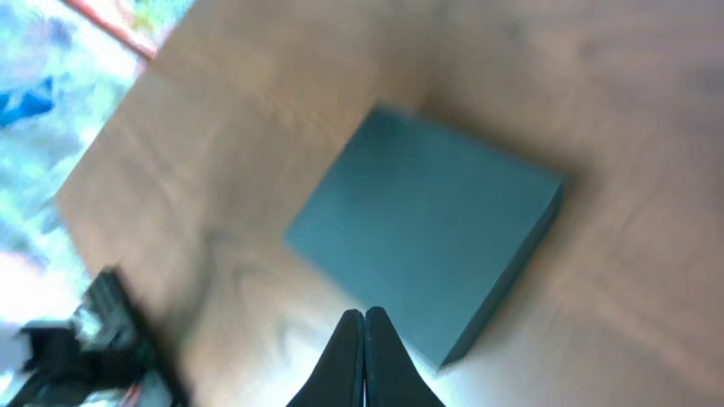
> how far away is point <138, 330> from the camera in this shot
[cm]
54.1 cm
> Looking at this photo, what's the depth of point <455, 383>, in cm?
35.3 cm
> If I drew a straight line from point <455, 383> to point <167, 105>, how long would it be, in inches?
28.4 in
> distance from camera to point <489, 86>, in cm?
43.3 cm
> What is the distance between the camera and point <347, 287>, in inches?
13.4 in
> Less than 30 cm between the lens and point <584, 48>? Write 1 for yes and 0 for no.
0
